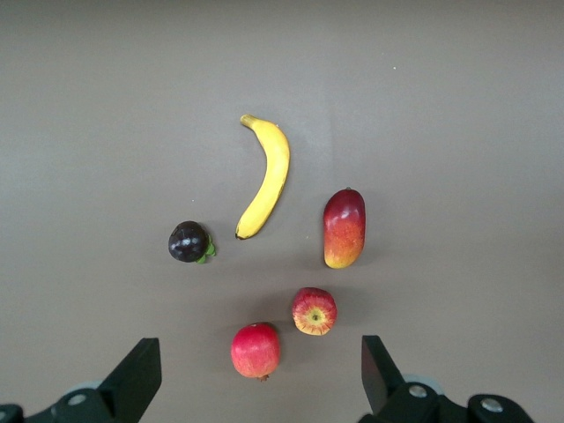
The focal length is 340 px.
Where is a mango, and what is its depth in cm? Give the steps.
Position in the image: (344, 229)
Opposite edges: (344, 189), (344, 267)
Span in the image = 267 - 189 = 78 px
True span ≈ 11.6 cm
Distance = focal length × true span / span in the image = 340 × 11.6 / 78 = 50.6 cm
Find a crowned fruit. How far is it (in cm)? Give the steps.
Position in the image: (255, 349)
Opposite edges: (255, 323), (255, 377)
Span in the image = 377 - 323 = 54 px
True span ≈ 7.7 cm
Distance = focal length × true span / span in the image = 340 × 7.7 / 54 = 48.5 cm
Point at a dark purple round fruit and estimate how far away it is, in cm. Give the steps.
Position in the image: (188, 241)
Opposite edges: (168, 241), (209, 241)
Span in the image = 209 - 168 = 41 px
True span ≈ 5.8 cm
Distance = focal length × true span / span in the image = 340 × 5.8 / 41 = 48.1 cm
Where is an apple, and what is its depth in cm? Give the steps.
Position in the image: (314, 310)
Opposite edges: (314, 288), (314, 335)
Span in the image = 335 - 288 = 47 px
True span ≈ 6.8 cm
Distance = focal length × true span / span in the image = 340 × 6.8 / 47 = 49.2 cm
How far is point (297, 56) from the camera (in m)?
0.52
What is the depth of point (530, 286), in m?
0.55
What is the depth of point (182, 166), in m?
0.54
